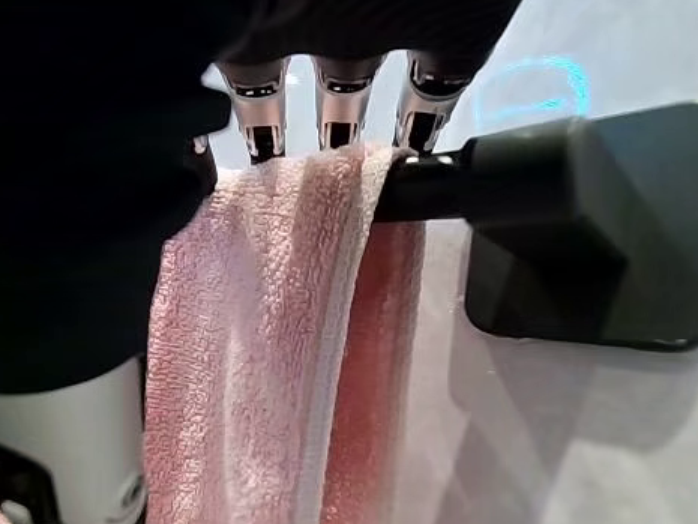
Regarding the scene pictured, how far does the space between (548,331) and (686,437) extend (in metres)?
0.058

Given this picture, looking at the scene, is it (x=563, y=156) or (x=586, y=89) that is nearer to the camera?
(x=563, y=156)

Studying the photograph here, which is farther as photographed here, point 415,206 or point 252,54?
point 415,206

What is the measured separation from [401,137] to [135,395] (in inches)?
4.45

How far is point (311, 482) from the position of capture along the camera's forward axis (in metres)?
0.118

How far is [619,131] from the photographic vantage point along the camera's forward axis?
0.208 m

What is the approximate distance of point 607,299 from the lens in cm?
17.5

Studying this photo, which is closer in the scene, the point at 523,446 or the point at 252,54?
the point at 252,54

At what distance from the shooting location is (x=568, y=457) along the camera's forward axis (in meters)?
0.186

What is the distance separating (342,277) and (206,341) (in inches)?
1.86

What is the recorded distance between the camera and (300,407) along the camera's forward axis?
0.393ft

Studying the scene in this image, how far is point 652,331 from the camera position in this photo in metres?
0.174

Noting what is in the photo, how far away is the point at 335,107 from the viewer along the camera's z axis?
139 millimetres

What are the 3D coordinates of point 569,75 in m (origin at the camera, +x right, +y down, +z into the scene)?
(0.101, -0.085, 0.241)

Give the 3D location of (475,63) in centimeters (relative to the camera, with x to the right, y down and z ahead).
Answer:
(2.6, -4.2, 11.0)

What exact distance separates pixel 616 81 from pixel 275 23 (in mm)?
204

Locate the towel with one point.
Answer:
(251,382)

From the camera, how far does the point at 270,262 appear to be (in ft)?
0.419
